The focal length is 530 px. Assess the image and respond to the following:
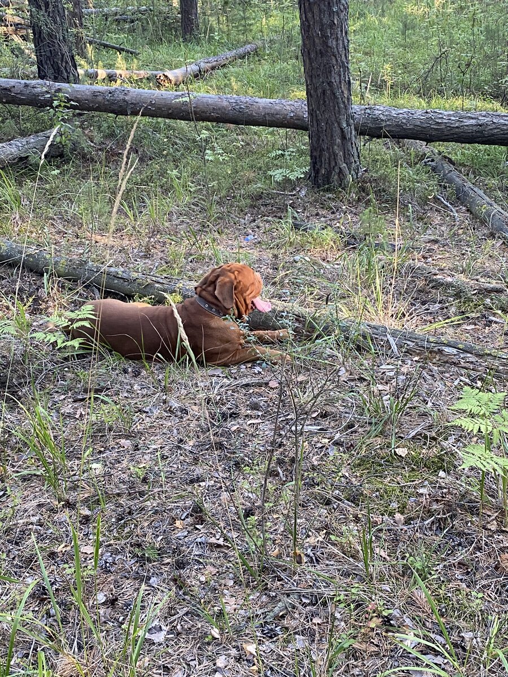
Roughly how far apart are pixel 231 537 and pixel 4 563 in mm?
1035

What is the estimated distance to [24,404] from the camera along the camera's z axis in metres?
3.32

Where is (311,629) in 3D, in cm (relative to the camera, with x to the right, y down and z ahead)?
(23, 117, 212)

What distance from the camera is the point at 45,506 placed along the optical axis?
268 centimetres

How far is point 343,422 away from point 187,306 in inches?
54.9

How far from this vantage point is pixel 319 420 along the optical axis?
3154 mm

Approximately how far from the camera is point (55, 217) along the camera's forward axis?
227 inches

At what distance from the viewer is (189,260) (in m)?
4.95

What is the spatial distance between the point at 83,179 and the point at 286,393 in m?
4.74

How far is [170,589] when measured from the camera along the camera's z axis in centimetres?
229

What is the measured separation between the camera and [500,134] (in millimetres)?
6004

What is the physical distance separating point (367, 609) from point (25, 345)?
277 centimetres

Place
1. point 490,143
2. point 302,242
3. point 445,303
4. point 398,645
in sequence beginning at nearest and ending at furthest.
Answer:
point 398,645 < point 445,303 < point 302,242 < point 490,143

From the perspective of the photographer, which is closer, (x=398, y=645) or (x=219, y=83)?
(x=398, y=645)

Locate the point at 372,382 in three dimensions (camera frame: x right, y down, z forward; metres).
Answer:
(0.72, 0.27, 3.18)

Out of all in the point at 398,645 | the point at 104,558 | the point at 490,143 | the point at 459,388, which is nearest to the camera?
the point at 398,645

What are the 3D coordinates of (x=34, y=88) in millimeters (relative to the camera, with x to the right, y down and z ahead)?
(-2975, -3389, 7160)

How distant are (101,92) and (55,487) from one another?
6043 mm

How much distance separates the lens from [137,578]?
234 centimetres

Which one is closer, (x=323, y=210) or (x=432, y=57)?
(x=323, y=210)

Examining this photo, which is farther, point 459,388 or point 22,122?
point 22,122

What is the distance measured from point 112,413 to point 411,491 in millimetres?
1804

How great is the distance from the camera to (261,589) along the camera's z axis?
227cm
